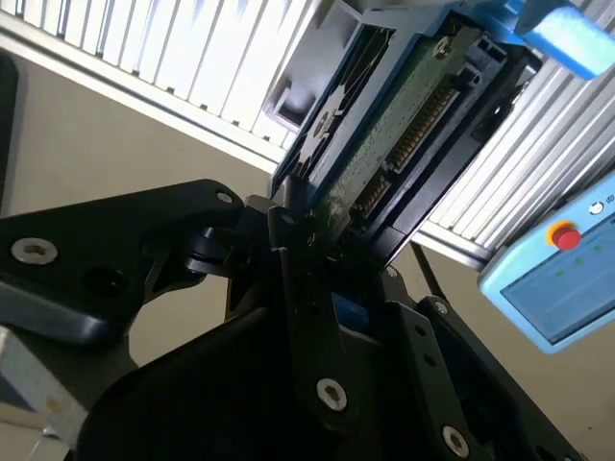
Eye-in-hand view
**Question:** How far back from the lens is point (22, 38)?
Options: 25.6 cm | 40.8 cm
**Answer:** 40.8 cm

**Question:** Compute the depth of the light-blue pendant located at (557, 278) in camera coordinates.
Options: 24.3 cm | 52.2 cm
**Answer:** 52.2 cm

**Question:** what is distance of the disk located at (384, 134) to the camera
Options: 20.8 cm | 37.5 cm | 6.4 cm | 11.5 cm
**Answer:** 11.5 cm

